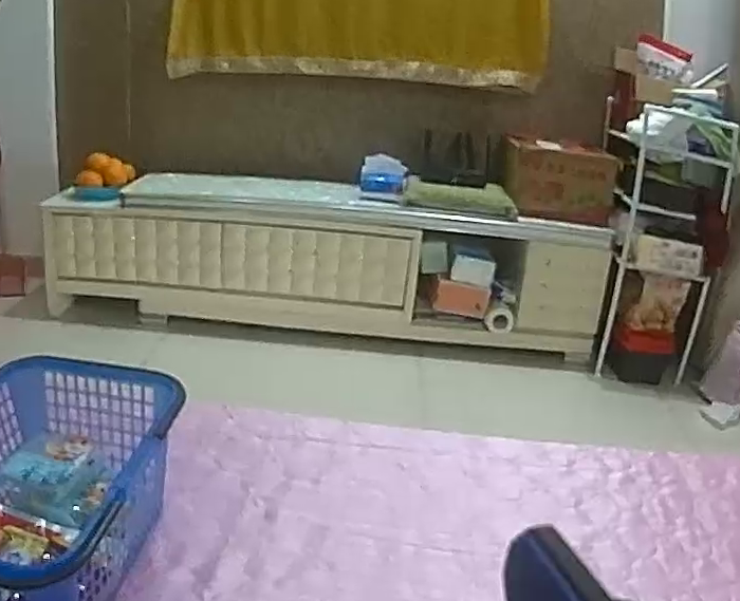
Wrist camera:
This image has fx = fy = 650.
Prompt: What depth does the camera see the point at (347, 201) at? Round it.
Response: Roughly 6 feet

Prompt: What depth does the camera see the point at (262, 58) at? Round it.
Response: Roughly 6 feet

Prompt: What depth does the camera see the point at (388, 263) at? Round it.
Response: Roughly 6 feet

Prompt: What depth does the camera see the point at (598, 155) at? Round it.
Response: Roughly 6 feet

